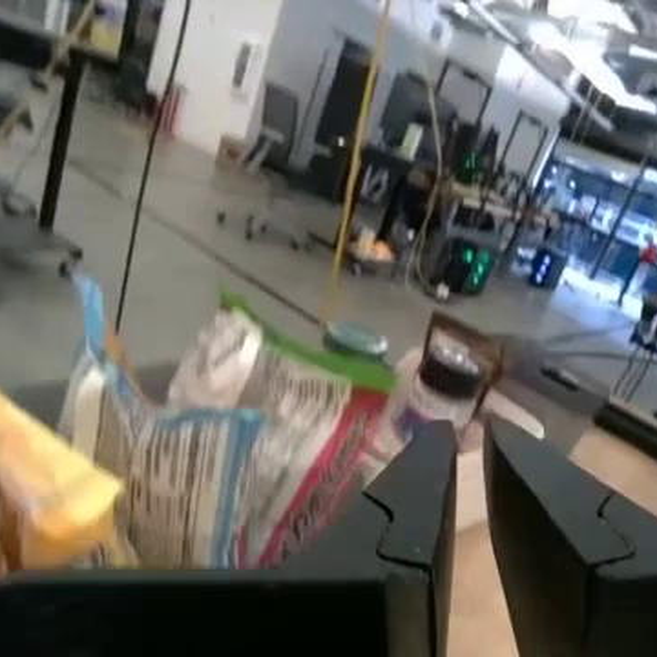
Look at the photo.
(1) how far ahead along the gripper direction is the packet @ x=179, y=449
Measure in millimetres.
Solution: Looking down the gripper's axis, the fingertips are behind the packet @ x=179, y=449 by 85 millimetres.
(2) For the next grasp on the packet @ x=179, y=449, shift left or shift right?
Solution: The packet @ x=179, y=449 lies to the gripper's left.
